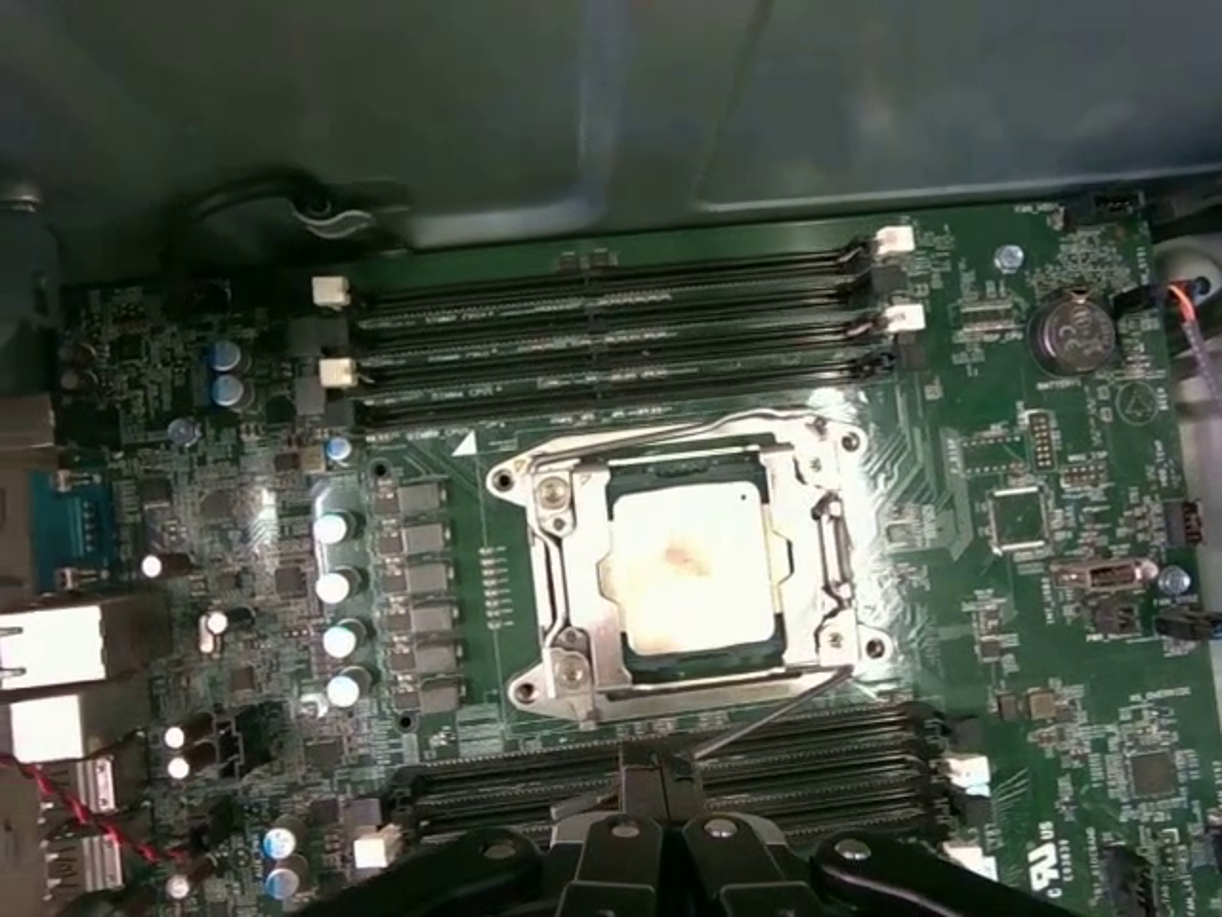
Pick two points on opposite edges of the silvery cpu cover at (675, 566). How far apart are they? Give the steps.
True span ≈ 8.3 cm
Endpoints: (535, 583), (850, 546)
Apparent span = √((850 - 535)² + (583 - 546)²) = 317 px
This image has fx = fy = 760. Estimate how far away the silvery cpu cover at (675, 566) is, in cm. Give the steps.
Depth = focal length · true span / apparent span = 760 · 8.3 / 317 = 19.9 cm
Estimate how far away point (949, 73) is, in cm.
14.3
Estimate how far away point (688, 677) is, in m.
0.198
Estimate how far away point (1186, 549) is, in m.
0.210
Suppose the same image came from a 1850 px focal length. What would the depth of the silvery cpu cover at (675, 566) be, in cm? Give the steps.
Depth = focal length · true span / apparent span = 1850 · 8.3 / 317 = 48.4 cm
